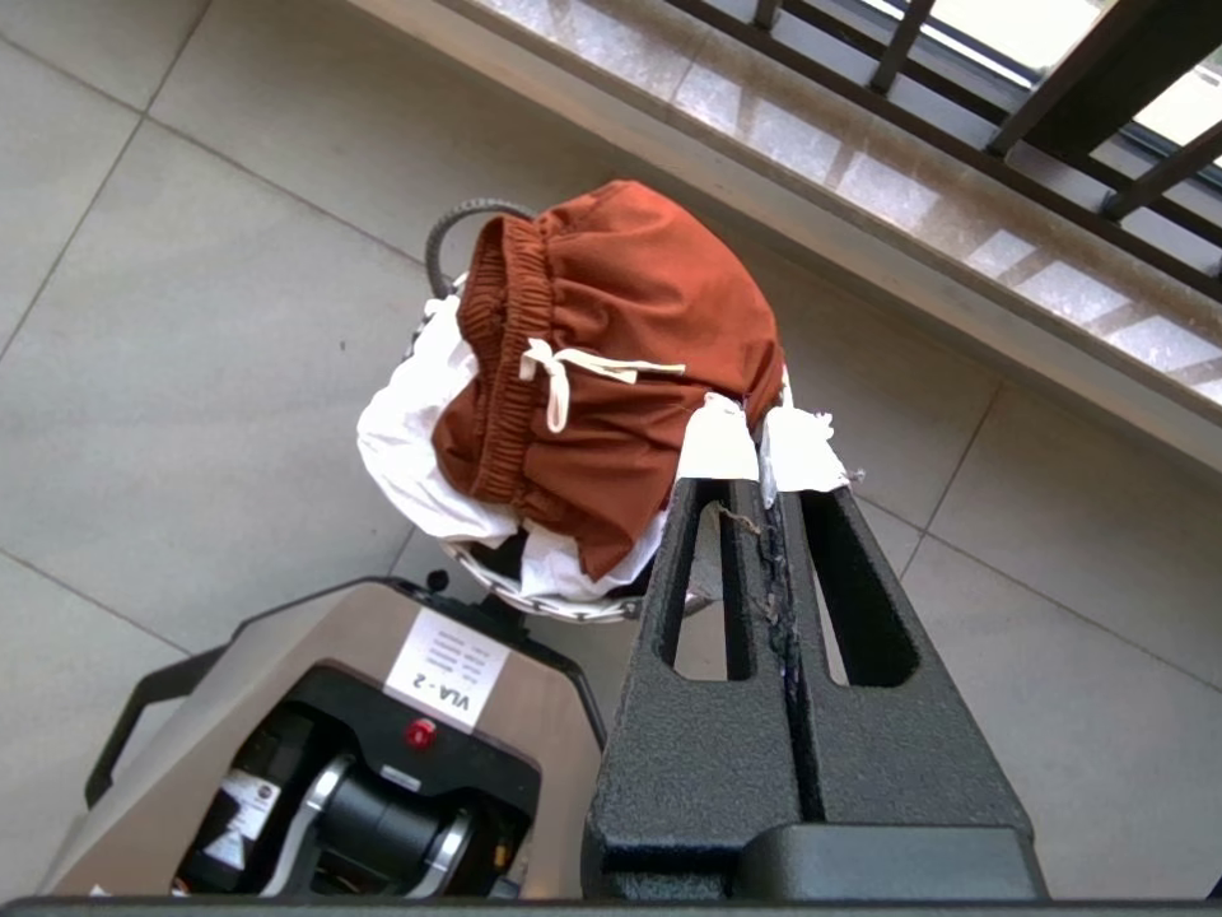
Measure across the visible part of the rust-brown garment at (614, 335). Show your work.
True span ≈ 29.7 cm
Endpoints: (504, 504), (693, 216)
Apparent span = √((693 - 504)² + (504 - 216)²) = 344 px
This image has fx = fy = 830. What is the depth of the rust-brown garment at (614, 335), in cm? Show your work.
Depth = focal length × true span / apparent span = 830 × 29.7 / 344 = 71.7 cm
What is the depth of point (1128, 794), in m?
1.119
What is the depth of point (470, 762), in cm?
85.5
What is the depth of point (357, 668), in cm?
85.7
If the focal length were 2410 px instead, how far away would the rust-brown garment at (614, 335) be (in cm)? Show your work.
Depth = focal length × true span / apparent span = 2410 × 29.7 / 344 = 208.1 cm
